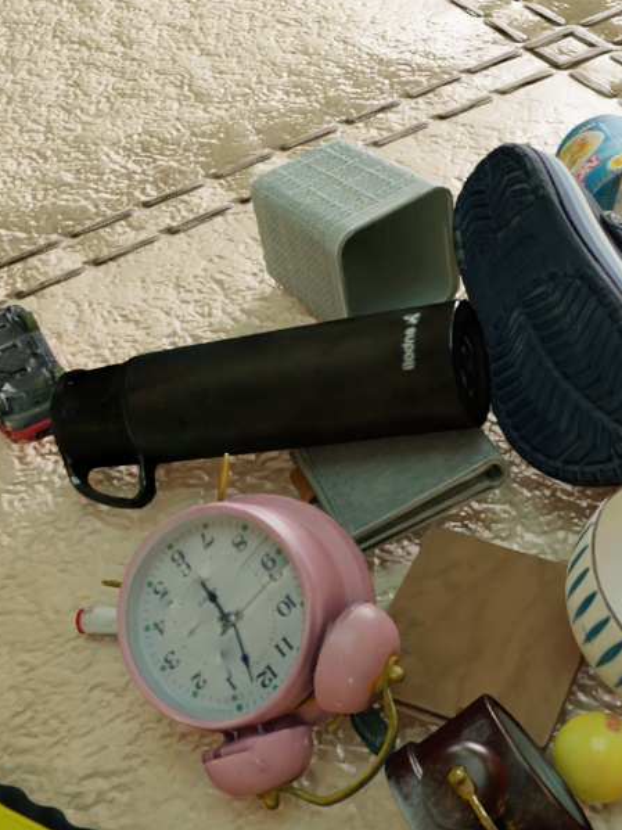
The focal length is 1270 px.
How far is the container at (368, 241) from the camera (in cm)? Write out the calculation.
Edges: (258, 229), (453, 229)
Real size parallel to the image plane ≈ 12.6 cm
Size in the image = 453 − 258 = 195 px
Distance = focal length × real size ÷ size in the image = 1270 × 12.6 ÷ 195 = 82.1 cm
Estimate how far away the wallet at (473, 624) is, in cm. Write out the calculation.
Edges: (388, 613), (582, 658)
Real size parallel to the image plane ≈ 9.8 cm
Size in the image = √((582 − 388)² + (658 − 613)²) = 199 px
Distance = focal length × real size ÷ size in the image = 1270 × 9.8 ÷ 199 = 62.5 cm
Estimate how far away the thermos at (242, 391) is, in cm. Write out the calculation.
Edges: (59, 452), (487, 349)
Real size parallel to the image plane ≈ 24.1 cm
Size in the image = √((487 − 59)² + (452 − 349)²) = 440 px
Distance = focal length × real size ÷ size in the image = 1270 × 24.1 ÷ 440 = 69.6 cm
